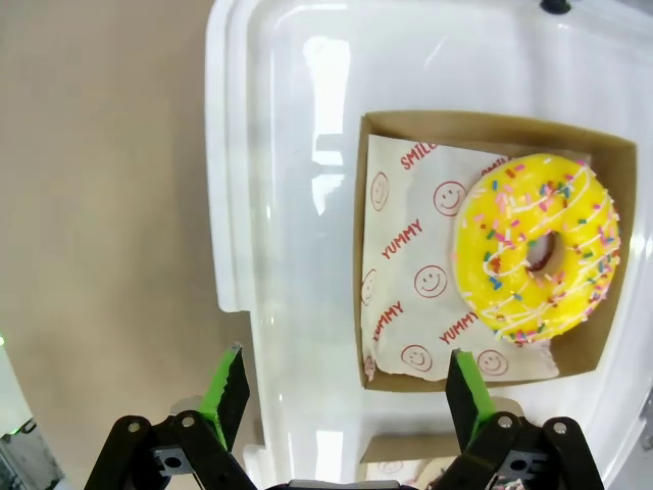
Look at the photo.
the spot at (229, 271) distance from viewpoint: 0.177 m
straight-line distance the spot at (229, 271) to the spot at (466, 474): 0.140 m
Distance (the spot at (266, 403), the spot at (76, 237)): 0.165 m
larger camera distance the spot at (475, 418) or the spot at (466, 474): the spot at (475, 418)
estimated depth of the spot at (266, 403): 0.211 m
